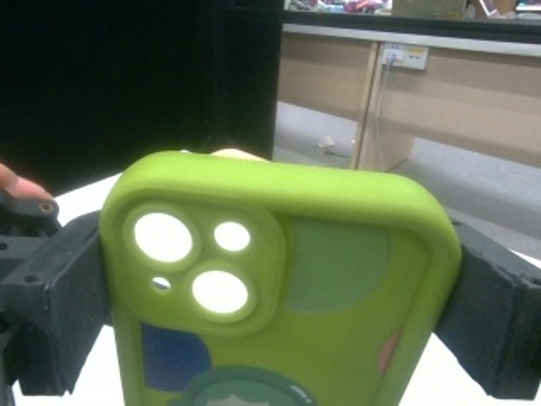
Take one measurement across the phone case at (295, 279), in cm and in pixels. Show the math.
Actual size ≈ 7.6 cm
Edges: (107, 279), (455, 279)
Size in the image = 455 − 107 = 348 px
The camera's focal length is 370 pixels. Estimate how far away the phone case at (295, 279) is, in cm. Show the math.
Depth = focal length × actual size / size in the image = 370 × 7.6 / 348 = 8.1 cm
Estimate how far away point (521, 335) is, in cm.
6.7
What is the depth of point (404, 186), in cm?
7.6
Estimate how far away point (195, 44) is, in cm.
140.2
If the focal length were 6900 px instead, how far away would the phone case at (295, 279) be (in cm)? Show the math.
Depth = focal length × actual size / size in the image = 6900 × 7.6 / 348 = 150.7 cm
